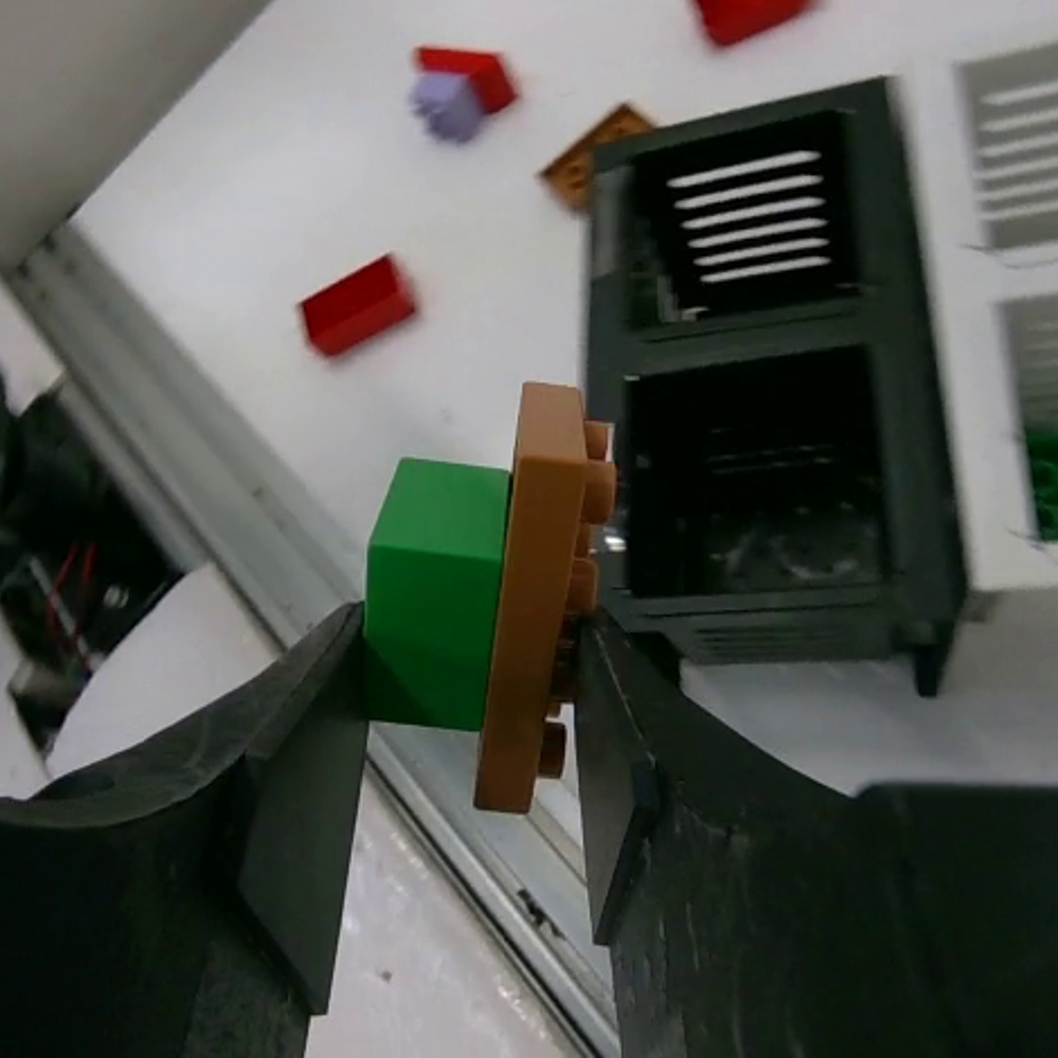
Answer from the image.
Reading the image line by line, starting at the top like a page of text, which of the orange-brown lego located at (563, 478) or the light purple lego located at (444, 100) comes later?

the orange-brown lego

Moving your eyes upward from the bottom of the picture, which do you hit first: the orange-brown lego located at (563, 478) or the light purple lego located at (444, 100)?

the orange-brown lego

